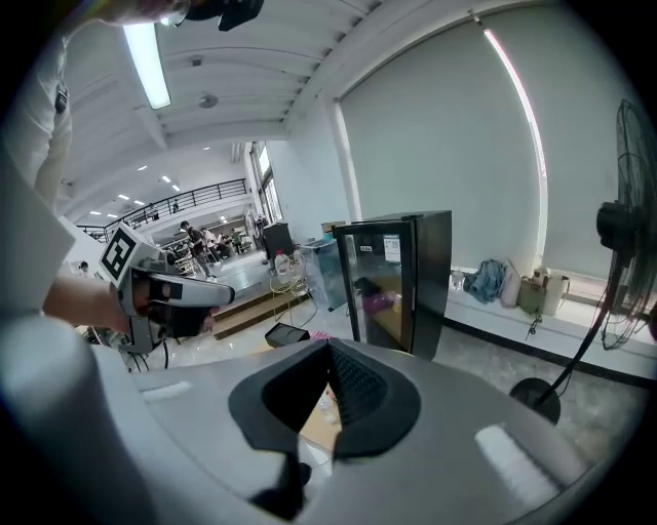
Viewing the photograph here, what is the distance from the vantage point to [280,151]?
2563mm

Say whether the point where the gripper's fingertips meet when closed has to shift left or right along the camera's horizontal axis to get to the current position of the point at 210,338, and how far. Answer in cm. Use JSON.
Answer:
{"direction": "left", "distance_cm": 151.0}

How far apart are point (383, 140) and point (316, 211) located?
4.506 ft

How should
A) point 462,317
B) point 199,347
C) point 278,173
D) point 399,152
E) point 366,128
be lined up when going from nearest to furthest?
point 462,317, point 399,152, point 366,128, point 199,347, point 278,173

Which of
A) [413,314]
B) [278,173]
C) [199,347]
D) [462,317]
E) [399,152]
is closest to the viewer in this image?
[413,314]

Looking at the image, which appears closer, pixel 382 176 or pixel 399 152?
pixel 399 152

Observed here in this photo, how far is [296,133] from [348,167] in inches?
48.07

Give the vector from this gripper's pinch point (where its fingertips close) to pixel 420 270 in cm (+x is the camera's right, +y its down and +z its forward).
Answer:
(36.8, -3.2, 43.8)

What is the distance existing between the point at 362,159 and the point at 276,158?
2199 mm

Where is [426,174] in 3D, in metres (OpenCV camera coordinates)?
(0.850, -0.766, 1.081)

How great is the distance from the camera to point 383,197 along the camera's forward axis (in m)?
1.52

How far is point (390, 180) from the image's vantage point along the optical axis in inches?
54.08

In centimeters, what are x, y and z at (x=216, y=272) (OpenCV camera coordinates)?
(-310.9, 21.1, 386.3)

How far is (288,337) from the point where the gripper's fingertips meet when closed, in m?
0.81

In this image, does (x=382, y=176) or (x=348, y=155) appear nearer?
(x=382, y=176)

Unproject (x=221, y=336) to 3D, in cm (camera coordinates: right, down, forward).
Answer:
(-131.5, 90.4, 163.2)

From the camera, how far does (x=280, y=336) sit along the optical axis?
83.1cm

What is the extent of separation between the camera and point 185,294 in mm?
138

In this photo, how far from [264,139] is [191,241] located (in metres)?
3.02

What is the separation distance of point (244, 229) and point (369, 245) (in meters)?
6.38

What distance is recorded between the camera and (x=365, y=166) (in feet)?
5.00

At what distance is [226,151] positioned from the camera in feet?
15.69

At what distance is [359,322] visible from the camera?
92.0 cm

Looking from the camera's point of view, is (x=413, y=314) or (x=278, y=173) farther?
(x=278, y=173)

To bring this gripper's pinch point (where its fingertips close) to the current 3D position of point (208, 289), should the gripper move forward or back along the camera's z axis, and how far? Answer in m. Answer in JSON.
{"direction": "forward", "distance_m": 0.052}

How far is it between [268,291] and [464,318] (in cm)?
236.9

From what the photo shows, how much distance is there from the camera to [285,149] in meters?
2.40
